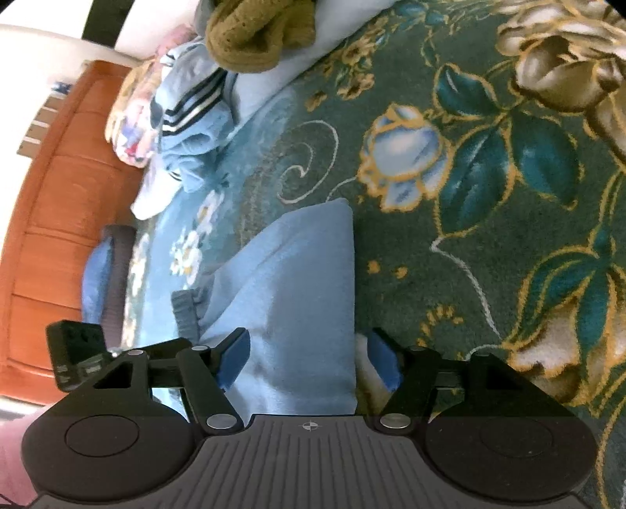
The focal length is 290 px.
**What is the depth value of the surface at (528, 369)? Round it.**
Estimated at 9 cm.

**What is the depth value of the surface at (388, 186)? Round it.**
Estimated at 17 cm.

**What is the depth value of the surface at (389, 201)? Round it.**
Estimated at 17 cm.

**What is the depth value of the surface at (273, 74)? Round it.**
Estimated at 30 cm.

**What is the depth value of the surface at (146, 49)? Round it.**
Estimated at 121 cm.

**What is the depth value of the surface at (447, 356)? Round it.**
Estimated at 12 cm.

